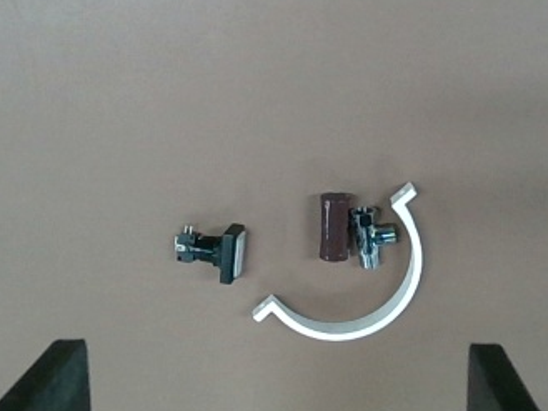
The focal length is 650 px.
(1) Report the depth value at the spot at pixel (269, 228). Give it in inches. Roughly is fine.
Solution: Approximately 25 in.
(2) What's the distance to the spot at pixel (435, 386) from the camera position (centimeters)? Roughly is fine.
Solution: That's 67 cm.
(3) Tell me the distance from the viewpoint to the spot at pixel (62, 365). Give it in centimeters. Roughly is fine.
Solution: Maybe 14 cm.
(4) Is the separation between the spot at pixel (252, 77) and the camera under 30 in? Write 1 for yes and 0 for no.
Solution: 1
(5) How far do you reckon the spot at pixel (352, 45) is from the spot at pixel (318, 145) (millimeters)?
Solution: They're about 99 mm apart.
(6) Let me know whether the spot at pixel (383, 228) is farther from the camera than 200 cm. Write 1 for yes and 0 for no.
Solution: 0
